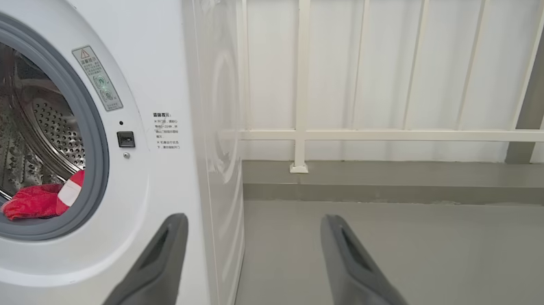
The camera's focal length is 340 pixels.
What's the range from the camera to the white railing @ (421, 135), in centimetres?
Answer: about 140.4 centimetres
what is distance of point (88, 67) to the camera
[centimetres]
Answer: about 41.9 centimetres
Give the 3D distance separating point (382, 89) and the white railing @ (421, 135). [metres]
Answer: about 0.252 metres
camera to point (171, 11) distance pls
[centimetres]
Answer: about 38.2 centimetres
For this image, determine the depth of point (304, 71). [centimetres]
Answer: about 132.0 centimetres
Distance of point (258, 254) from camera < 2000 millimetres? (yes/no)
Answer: yes
